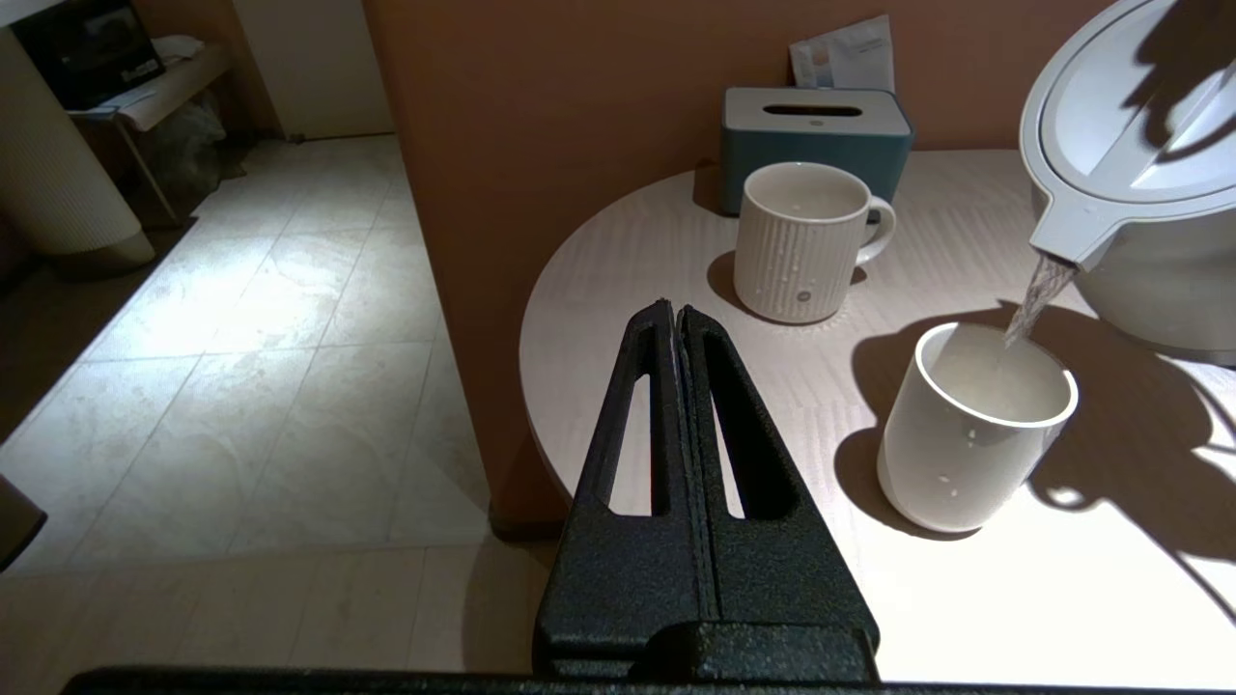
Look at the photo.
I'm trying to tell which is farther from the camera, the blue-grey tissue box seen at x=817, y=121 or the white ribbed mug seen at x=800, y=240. The blue-grey tissue box.
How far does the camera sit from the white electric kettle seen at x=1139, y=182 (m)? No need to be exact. Approximately 0.26 m.
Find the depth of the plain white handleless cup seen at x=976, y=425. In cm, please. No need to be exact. Approximately 29 cm.
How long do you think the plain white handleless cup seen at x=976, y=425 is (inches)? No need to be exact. Approximately 4 in.
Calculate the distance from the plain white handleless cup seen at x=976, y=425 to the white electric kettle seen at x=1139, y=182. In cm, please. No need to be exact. Approximately 12 cm.
